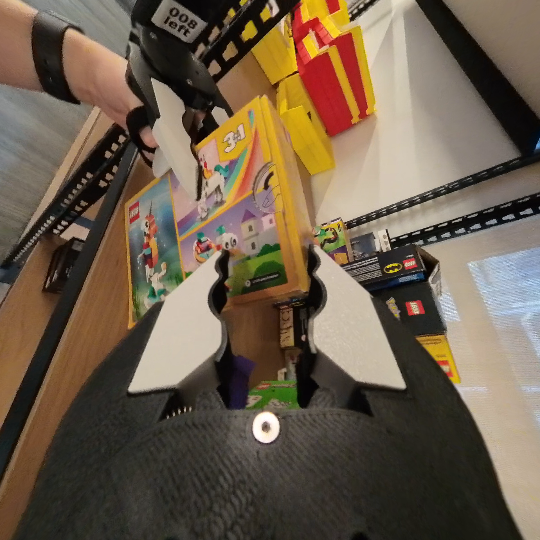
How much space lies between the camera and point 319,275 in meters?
0.108

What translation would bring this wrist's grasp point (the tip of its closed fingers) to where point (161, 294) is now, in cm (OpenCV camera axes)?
(-9.4, 3.5, 4.7)

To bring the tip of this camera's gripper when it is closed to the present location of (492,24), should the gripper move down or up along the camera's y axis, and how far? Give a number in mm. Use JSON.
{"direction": "up", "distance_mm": 645}

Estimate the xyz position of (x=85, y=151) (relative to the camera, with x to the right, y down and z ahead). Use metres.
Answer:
(-0.623, -0.401, 0.767)

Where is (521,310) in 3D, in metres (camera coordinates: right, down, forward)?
(0.528, 0.084, 0.476)

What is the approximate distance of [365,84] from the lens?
2.624 feet

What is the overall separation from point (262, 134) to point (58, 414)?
254 mm

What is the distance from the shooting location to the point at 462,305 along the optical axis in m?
0.535

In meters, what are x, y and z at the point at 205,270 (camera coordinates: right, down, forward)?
(-0.032, 0.000, 0.112)

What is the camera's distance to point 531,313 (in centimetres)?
46.5

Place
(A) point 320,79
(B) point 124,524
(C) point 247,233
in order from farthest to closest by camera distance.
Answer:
(A) point 320,79
(C) point 247,233
(B) point 124,524

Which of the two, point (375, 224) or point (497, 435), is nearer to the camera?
point (497, 435)

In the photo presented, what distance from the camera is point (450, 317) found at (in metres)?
0.542

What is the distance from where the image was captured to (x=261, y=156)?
15.5cm

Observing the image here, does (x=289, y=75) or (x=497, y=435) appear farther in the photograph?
(x=289, y=75)

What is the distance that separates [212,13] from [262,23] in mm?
102

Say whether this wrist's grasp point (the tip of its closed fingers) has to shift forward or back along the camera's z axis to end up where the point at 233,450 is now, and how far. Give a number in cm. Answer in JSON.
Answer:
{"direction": "back", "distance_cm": 10.7}

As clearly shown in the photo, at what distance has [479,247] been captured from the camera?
0.548m

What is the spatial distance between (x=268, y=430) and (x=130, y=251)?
0.245 m

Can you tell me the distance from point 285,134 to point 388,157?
0.797 metres

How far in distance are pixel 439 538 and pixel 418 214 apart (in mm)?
770

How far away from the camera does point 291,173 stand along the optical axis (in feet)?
0.522

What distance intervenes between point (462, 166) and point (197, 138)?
2.460 ft

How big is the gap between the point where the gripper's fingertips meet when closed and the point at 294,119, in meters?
0.775

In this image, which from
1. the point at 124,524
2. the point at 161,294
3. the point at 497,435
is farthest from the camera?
the point at 497,435

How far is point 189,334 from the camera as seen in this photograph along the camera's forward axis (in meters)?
0.078

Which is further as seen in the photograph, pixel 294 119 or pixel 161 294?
pixel 294 119
